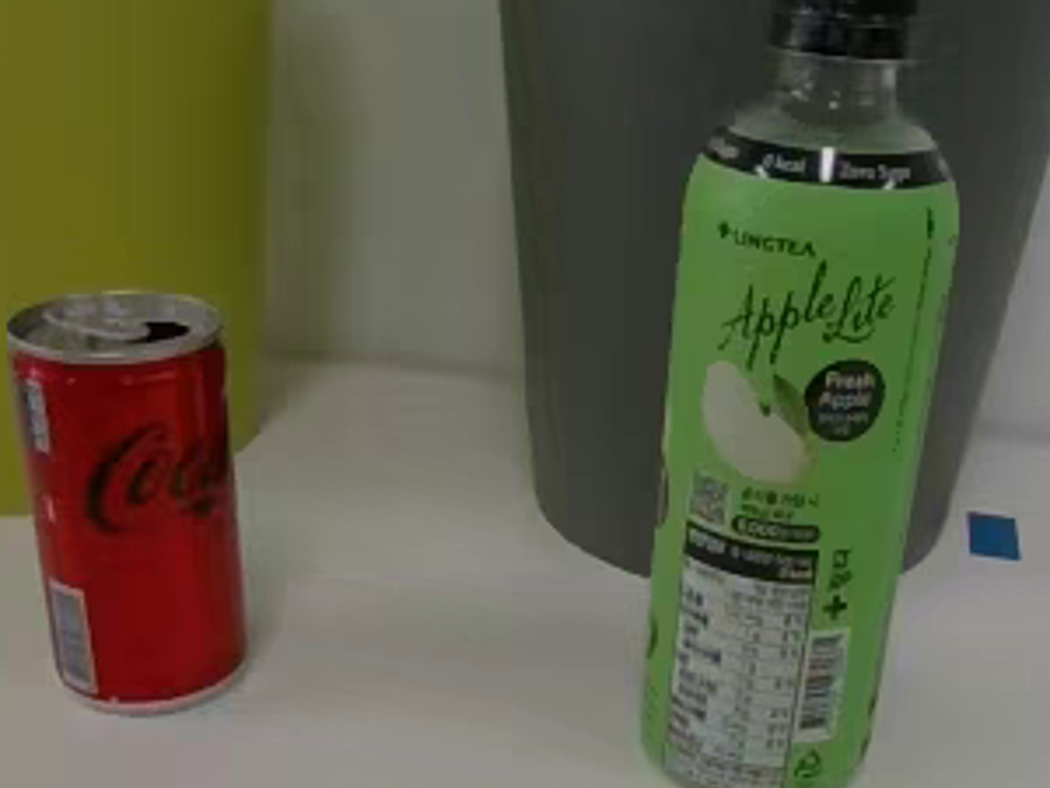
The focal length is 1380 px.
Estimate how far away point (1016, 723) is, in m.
0.410
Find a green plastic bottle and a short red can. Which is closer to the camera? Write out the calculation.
Green plastic bottle: pixel (789, 460), depth: about 31.4 cm
Short red can: pixel (124, 502), depth: about 34.5 cm
Comparison: 31.4 < 34.5
Closer: green plastic bottle
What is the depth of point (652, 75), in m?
0.382
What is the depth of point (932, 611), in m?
0.466
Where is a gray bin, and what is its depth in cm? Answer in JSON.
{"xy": [614, 155], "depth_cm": 40.2}
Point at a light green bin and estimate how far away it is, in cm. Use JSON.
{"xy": [33, 120], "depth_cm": 41.6}
